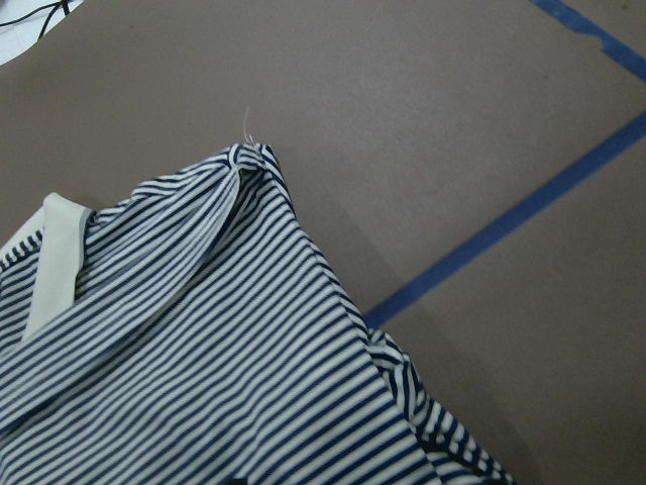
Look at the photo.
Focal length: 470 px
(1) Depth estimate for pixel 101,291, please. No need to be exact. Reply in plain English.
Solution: It's roughly 29 cm from the lens.
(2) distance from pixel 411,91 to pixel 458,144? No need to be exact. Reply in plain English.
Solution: Approximately 5 cm.
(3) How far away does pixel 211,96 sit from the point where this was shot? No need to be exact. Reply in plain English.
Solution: About 33 cm from the camera.
